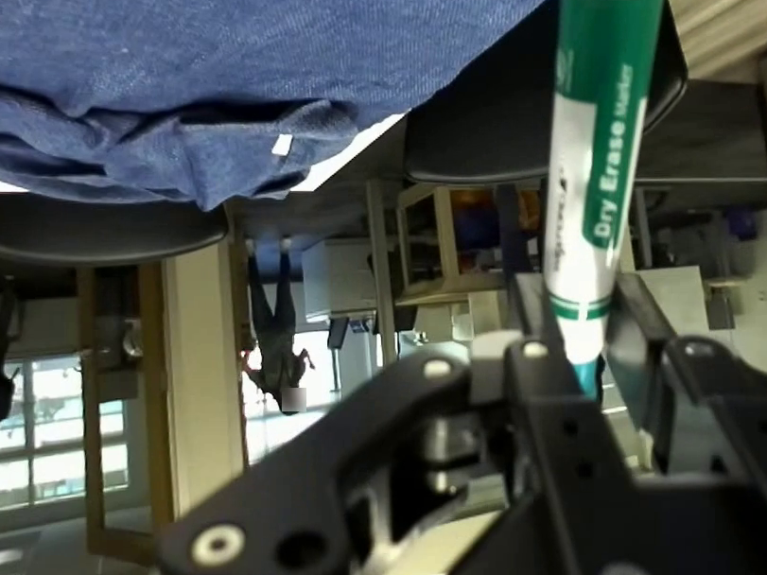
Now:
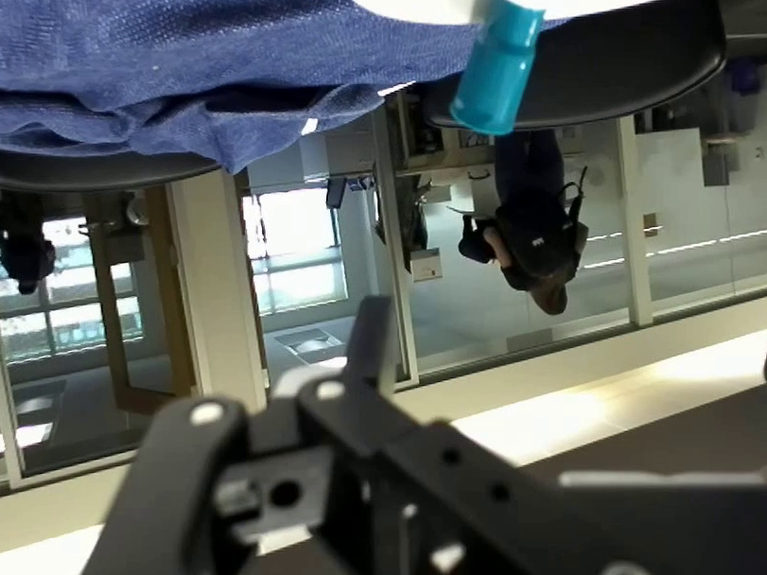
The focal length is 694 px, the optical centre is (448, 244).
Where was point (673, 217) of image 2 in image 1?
hidden
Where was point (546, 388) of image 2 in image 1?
hidden
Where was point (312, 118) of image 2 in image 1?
[283, 134]
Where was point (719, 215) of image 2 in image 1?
hidden
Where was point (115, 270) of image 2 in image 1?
[105, 407]
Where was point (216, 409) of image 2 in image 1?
on the gripper
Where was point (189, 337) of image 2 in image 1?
[173, 470]
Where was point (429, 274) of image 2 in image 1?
hidden
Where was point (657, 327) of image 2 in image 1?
hidden
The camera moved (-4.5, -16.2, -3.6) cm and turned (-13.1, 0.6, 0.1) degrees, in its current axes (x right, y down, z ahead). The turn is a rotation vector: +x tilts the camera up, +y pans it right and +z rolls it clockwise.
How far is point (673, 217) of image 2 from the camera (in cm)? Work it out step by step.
Same point in image 1: hidden, so can't triangulate
Depth: about 565.3 cm
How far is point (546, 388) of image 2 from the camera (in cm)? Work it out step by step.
Same point in image 1: hidden, so can't triangulate
Depth: about 434.2 cm
